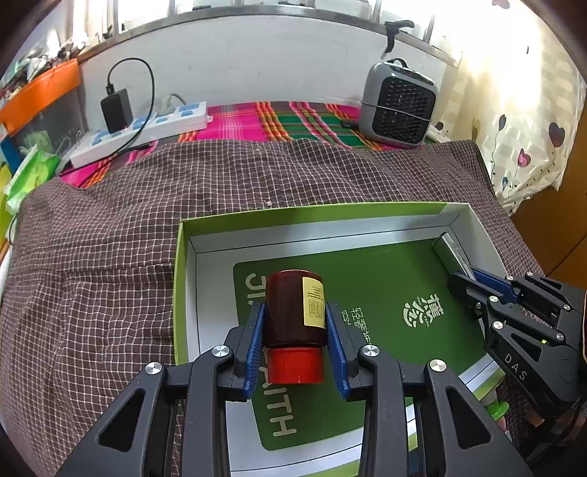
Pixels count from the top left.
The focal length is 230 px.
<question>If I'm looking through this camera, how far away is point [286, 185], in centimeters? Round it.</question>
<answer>It's 19 centimeters away.</answer>
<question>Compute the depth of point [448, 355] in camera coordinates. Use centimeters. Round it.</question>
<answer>Depth: 12 centimeters.</answer>
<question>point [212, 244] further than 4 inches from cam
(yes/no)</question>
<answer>yes</answer>
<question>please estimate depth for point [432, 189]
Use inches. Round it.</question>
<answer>Around 9 inches.</answer>
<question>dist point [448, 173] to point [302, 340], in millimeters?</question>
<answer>I get 313 millimeters.</answer>
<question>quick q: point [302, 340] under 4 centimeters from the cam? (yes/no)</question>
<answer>no</answer>
